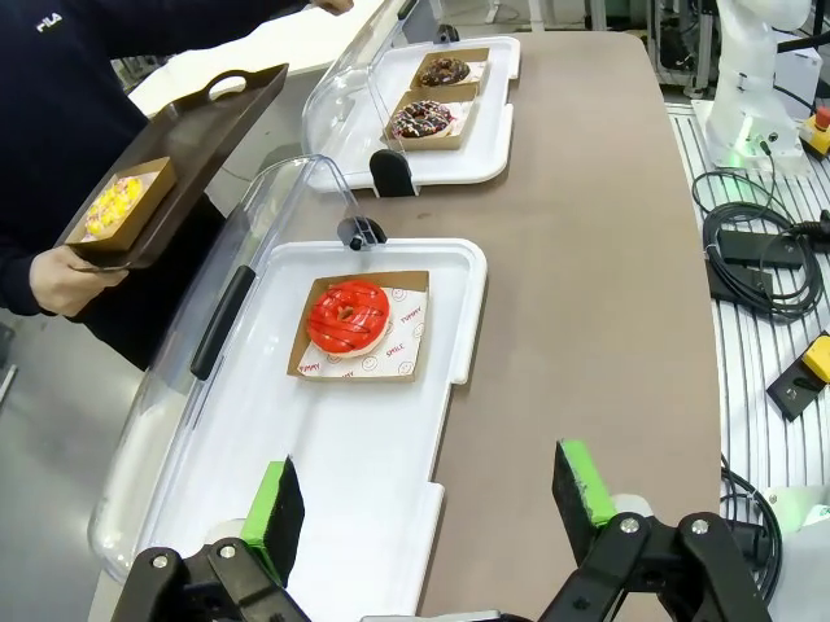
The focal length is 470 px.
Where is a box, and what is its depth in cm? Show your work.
Pixel: (407, 327)
Opposite edges: (297, 326), (426, 326)
Span in the image = 426 - 297 = 129 px
Physical span: about 14.5 cm
Depth = focal length * physical span / span in the image = 470 * 14.5 / 129 = 52.8 cm
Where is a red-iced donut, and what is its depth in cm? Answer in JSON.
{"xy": [350, 316], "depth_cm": 49.8}
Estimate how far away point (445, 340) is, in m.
0.48
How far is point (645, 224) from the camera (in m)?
0.52
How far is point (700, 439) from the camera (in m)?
0.37
